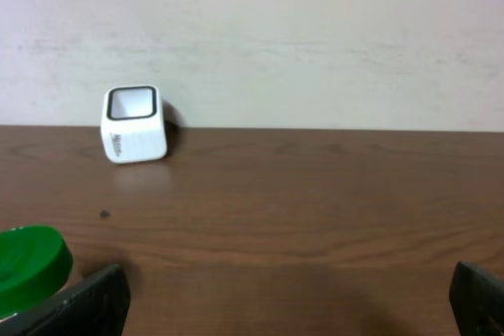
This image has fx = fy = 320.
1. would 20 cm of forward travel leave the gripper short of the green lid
No.
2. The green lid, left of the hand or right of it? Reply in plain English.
Left!
